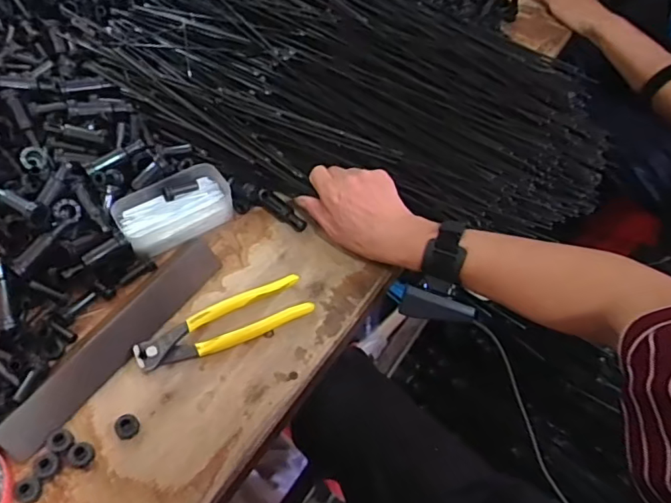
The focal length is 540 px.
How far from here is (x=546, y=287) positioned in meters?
0.439

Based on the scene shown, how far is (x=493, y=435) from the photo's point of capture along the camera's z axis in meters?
1.036

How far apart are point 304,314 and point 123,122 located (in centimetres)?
29.7

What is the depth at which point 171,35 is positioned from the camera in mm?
678

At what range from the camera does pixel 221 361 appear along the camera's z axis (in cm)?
49.5

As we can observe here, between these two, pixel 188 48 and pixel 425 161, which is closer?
pixel 425 161

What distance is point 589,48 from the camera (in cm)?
81.3

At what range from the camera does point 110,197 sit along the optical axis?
1.843ft

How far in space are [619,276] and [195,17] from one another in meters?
0.580

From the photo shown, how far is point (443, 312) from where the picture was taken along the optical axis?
50.4cm

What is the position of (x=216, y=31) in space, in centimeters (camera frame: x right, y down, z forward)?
(-15.1, -27.8, 67.6)

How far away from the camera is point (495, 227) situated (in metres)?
0.575

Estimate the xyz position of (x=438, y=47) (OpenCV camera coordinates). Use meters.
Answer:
(0.120, -0.237, 0.623)

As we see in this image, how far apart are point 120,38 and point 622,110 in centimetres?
71.3

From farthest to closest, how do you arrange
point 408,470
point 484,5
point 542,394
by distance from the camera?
point 542,394 → point 484,5 → point 408,470

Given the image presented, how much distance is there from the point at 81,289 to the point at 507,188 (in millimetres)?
445

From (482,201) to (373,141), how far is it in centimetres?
13.8

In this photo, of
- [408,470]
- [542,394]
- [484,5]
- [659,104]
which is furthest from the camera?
[542,394]

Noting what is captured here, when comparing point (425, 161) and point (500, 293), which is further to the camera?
point (425, 161)

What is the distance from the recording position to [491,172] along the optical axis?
0.572 m

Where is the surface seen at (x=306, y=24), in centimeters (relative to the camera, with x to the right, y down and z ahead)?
(-3.6, -28.2, 66.5)

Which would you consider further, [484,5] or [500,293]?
[484,5]

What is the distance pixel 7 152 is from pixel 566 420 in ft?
3.258
